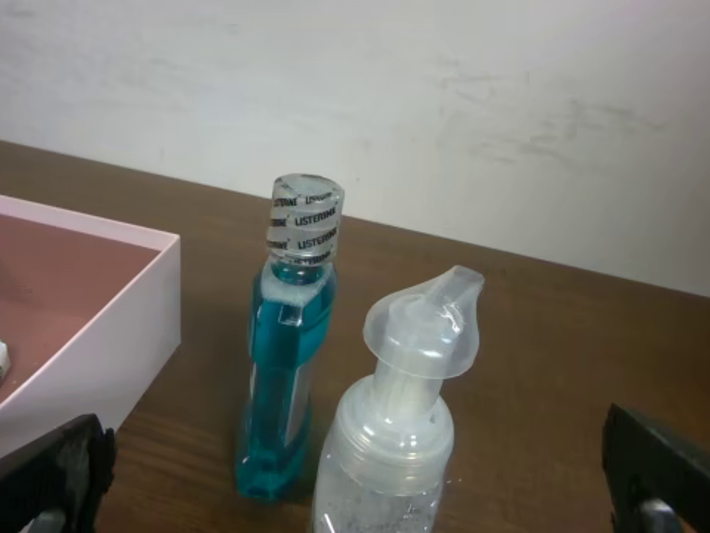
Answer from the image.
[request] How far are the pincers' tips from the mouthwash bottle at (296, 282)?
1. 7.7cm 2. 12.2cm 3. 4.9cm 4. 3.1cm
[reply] 2
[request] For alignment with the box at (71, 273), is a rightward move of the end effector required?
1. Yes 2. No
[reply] 2
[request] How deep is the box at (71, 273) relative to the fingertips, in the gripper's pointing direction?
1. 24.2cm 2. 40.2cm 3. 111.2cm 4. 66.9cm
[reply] 1
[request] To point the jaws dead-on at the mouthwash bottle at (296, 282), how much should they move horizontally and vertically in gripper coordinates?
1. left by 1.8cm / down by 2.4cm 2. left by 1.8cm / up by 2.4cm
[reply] 1
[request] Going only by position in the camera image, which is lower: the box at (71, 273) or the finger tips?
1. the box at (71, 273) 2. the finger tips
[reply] 2
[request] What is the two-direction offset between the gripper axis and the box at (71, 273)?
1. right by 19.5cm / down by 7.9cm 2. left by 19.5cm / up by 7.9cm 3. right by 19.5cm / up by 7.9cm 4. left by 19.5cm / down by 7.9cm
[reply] 4
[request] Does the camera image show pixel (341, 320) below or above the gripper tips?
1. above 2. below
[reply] 1
